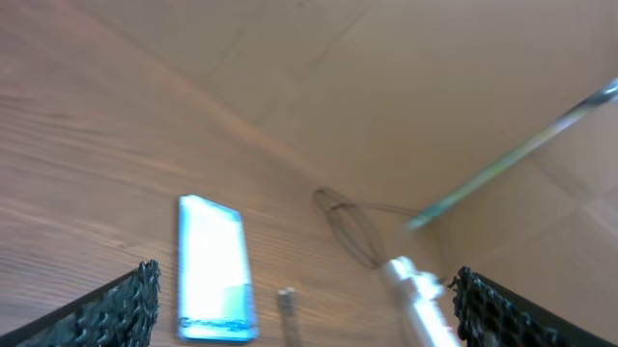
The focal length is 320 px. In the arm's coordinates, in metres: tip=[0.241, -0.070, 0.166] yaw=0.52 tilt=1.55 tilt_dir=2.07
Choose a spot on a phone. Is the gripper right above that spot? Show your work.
Phone: pixel (214, 270)
Where the gripper would land: below the image
Gap right in the image: about 0.044 m
Gap up in the image: about 0.161 m
Image right, in the arm's axes = (cos(yaw), sin(yaw)) = (cos(0.52), sin(0.52)) = (0.868, 0.497)
Image up, in the arm's axes = (-sin(yaw), cos(yaw)) = (-0.497, 0.868)
Move = gap right * image right + gap up * image up = 0.044 * (0.868, 0.497) + 0.161 * (-0.497, 0.868) = (-0.042, 0.162) m
Goal = tip + move = (0.241, -0.070) + (-0.042, 0.162) = (0.199, 0.092) m
Length of the move = sqrt((-0.042)^2 + 0.162^2) = 0.167 m
Lined up (within 0.02 m)? 0.167 >= 0.02, so no
